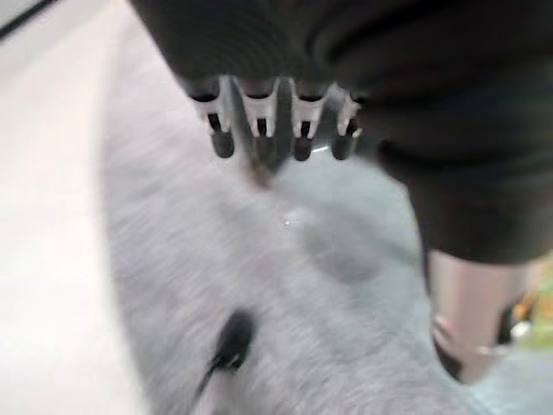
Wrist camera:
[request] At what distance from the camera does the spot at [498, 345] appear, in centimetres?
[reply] 24.4 cm
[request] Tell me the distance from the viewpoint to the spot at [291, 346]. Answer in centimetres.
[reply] 57.5 cm
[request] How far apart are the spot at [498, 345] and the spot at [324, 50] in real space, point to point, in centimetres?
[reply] 29.8 cm
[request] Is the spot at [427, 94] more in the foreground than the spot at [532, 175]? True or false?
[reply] true
